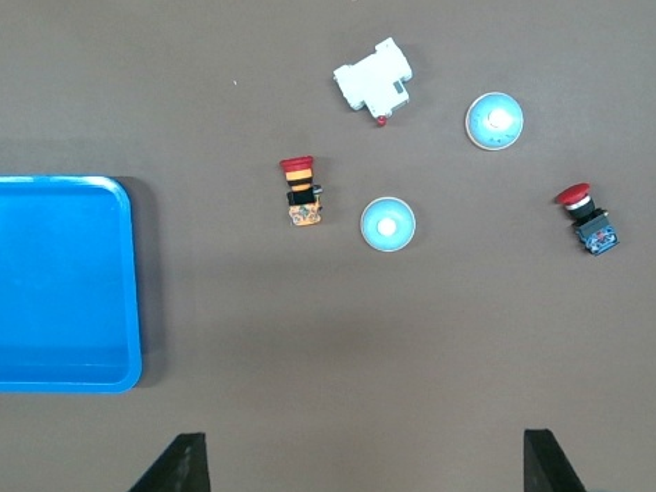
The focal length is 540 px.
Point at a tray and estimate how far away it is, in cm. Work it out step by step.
Location: (43, 250)
Edges: (47, 177), (47, 391)
Apparent span = 391 - 177 = 214 px
Real span ~ 26.3 cm
Depth = focal length * real span / apparent span = 540 * 26.3 / 214 = 66.4 cm
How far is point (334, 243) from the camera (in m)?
0.645
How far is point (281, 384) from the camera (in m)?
0.671
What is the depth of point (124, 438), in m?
0.691
